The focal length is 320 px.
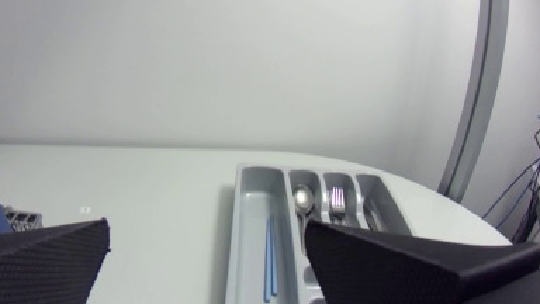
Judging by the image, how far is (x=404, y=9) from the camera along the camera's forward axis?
0.712 meters

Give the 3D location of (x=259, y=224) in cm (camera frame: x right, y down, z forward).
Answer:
(-1.6, 12.0, 52.3)

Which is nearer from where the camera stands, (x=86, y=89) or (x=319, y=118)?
(x=86, y=89)

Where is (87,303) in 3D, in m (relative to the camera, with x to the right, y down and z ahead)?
(-0.216, 0.192, 0.317)

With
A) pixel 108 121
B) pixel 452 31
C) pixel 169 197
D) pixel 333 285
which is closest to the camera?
pixel 333 285

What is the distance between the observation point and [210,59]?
2.252ft

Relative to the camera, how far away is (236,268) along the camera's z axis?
376 millimetres

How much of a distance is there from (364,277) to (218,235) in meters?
0.436

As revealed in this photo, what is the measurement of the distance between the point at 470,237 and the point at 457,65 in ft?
1.712

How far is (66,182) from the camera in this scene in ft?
1.801

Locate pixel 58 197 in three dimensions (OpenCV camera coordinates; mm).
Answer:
(-390, 89, 498)

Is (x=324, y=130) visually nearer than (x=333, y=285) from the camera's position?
No

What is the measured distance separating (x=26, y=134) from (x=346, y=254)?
34.63 inches

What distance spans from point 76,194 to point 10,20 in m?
0.475

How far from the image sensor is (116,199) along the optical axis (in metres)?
0.529

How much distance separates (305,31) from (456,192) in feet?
1.687

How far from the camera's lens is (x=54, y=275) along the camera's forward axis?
2.29 inches

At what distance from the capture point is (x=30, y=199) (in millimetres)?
474

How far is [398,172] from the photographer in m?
0.928

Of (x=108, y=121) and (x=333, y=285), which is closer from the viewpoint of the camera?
(x=333, y=285)

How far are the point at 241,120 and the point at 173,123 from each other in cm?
16.2

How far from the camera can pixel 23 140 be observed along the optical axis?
2.190 feet

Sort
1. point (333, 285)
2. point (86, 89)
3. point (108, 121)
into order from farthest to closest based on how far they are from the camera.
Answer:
point (108, 121) > point (86, 89) > point (333, 285)
